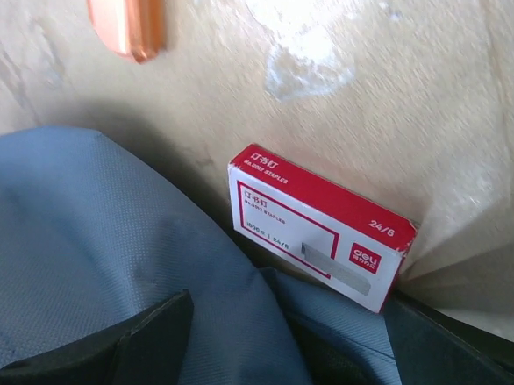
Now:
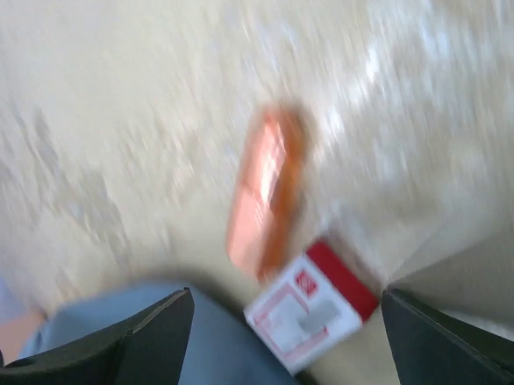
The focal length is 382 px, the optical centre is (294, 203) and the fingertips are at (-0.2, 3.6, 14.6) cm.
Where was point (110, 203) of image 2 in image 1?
out of view
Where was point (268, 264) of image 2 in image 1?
[146, 41]
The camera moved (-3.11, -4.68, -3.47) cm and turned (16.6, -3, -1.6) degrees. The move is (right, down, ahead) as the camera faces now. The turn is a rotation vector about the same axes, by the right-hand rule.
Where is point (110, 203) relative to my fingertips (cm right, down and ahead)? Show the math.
Match in image 1: out of view, so can't triangulate
Depth by eye ≈ 28.8 cm
Right of the camera = (x - centre x) * depth / focal length = (110 - 294) * 28.8 / 382 = -13.9 cm
Down from the camera = (y - centre y) * depth / focal length = (203 - 203) * 28.8 / 382 = 0.0 cm
Offset = (right, down, depth) - fingertips = (-13.9, 0.0, 28.8) - (-0.2, 3.6, 14.6) = (-13.7, -3.6, 14.2) cm
If I closed now, would that point be between the fingertips? no
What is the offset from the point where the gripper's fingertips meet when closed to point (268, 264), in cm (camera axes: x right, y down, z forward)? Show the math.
Match in image 1: (146, 41)
Lens distortion: small
Corrected for the turn = (146, 41) rotated by (-16.6, 3, 1.6) degrees = (181, 159)
Disparity in y = 159 - 264 = -105 px
Pixels from centre = 159 - 203 = -44 px
Depth = (focal length * move down - pixels from centre * move ahead) / disparity = (382 * (-4.68) - (-44) * (-3.47)) / (-105) = (-1787.76 - 152.68) / (-105) = -1940.44 / (-105) = 18.5 cm
Right of the camera = (x - centre x) * depth / focal length = (268 - 294) * 18.5 / 382 = -1.3 cm
Down from the camera = (y - centre y) * depth / focal length = (264 - 203) * 18.5 / 382 = 3.0 cm
Offset = (right, down, depth) - fingertips = (-1.3, 3.0, 18.5) - (-0.2, 3.6, 14.6) = (-1.1, -0.6, 3.9) cm
If I closed now, would that point be between the fingertips? no
